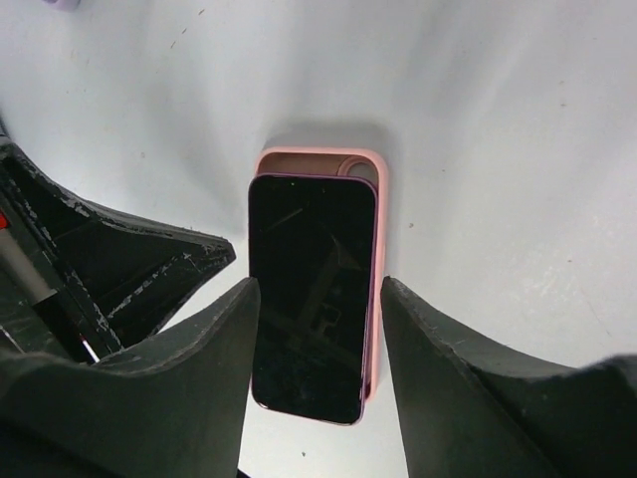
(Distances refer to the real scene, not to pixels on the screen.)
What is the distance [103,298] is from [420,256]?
158mm

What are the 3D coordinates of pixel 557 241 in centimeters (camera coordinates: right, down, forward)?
(11.7, 0.3, 18.7)

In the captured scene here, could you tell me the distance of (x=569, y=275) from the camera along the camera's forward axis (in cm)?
18.6

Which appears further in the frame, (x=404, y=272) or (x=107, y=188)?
(x=107, y=188)

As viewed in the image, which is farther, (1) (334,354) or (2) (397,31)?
(1) (334,354)

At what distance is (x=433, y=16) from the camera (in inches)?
7.23

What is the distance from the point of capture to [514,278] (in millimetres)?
199

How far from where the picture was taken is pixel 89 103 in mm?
270

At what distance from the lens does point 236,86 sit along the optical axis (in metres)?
0.23

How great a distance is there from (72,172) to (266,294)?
0.18 m

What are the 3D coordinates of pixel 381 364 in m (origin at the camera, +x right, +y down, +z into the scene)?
(0.039, 0.079, 0.235)

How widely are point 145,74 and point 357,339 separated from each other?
0.693ft

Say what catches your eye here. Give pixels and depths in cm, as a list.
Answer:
- pink phone case [320, 160]: 22.1 cm

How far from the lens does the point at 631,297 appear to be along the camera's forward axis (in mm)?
177

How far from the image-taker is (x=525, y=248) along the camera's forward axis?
19.6 cm

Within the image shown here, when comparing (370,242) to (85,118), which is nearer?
(370,242)

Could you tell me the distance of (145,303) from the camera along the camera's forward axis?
18.7 centimetres

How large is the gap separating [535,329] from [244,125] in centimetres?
19.7
